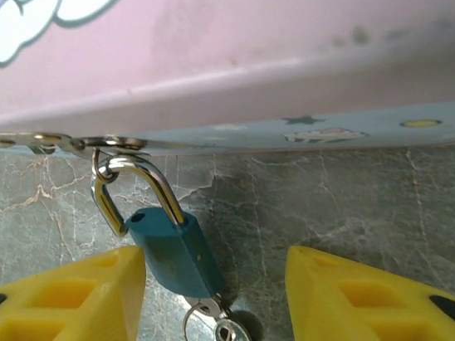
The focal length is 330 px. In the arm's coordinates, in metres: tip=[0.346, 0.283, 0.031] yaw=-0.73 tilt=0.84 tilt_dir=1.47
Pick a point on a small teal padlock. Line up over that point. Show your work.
Small teal padlock: at (174, 250)
Where the gripper would land: (216, 261)
Offset right in the picture ~ -0.008 m
Offset up in the picture ~ 0.003 m
Picture right, in the arm's axes = (cos(yaw), sin(yaw)) = (cos(-0.73), sin(-0.73)) = (0.745, -0.667)
Picture up, in the arm's axes = (-sin(yaw), cos(yaw)) = (0.667, 0.745)
Move = offset right * picture right + offset up * picture up = -0.008 * (0.745, -0.667) + 0.003 * (0.667, 0.745) = (-0.004, 0.008) m
Goal = tip + move = (0.346, 0.283) + (-0.004, 0.008) = (0.342, 0.291) m
Distance to move = sqrt((-0.004)**2 + 0.008**2) = 0.009 m
Lined up already (within 0.02 m)? 0.009 < 0.02, so yes
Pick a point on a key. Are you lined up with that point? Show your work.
Key: at (227, 328)
Where the gripper would land: (216, 261)
Offset right in the picture ~ -0.005 m (measured in the arm's xy plane; from this camera angle, the point appears right of the landing spot)
Offset up in the picture ~ -0.023 m
Picture right, in the arm's axes = (cos(yaw), sin(yaw)) = (cos(-0.73), sin(-0.73)) = (0.745, -0.667)
Picture up, in the arm's axes = (-sin(yaw), cos(yaw)) = (0.667, 0.745)
Move = offset right * picture right + offset up * picture up = -0.005 * (0.745, -0.667) + (-0.023) * (0.667, 0.745) = (-0.019, -0.014) m
Goal = tip + move = (0.346, 0.283) + (-0.019, -0.014) = (0.327, 0.269) m
Distance to move = sqrt((-0.019)**2 + (-0.014)**2) = 0.024 m
Lined up (within 0.02 m)? 0.024 >= 0.02, so no
